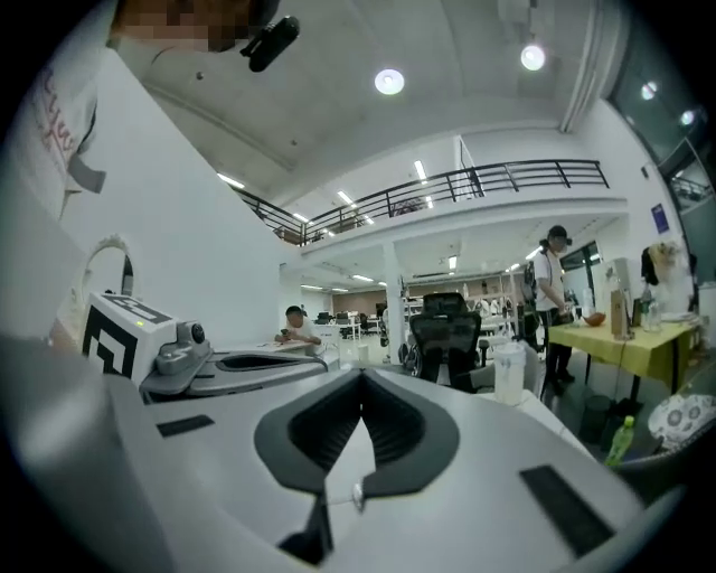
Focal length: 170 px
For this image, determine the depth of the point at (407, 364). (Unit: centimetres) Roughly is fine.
approx. 255 cm
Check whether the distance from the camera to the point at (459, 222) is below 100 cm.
no
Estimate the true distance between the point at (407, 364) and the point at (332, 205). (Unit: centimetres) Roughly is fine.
approx. 666 cm
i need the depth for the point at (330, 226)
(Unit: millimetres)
approx. 4313 mm
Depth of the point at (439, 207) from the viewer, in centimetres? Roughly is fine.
approx. 274 cm
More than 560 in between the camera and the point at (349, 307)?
no
